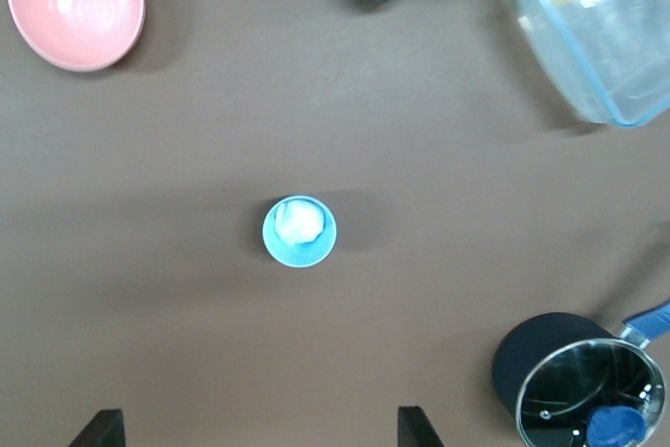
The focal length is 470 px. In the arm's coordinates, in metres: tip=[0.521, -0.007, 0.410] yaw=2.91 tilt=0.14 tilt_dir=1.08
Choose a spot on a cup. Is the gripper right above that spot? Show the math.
Cup: pixel (299, 225)
Spot straight below the gripper: (292, 214)
Gap right in the image: about 0.008 m
Gap up in the image: about -0.013 m
Image right, in the arm's axes = (cos(yaw), sin(yaw)) = (cos(2.91), sin(2.91)) = (-0.973, 0.230)
Image up, in the arm's axes = (-sin(yaw), cos(yaw)) = (-0.230, -0.973)
Move = gap right * image right + gap up * image up = 0.008 * (-0.973, 0.230) + (-0.013) * (-0.230, -0.973) = (-0.005, 0.014) m
Goal = tip + move = (0.521, -0.007) + (-0.005, 0.014) = (0.516, 0.007) m
Length of the move = sqrt((-0.005)^2 + 0.014^2) = 0.015 m
Lined up (within 0.02 m)? 0.015 < 0.02, so yes
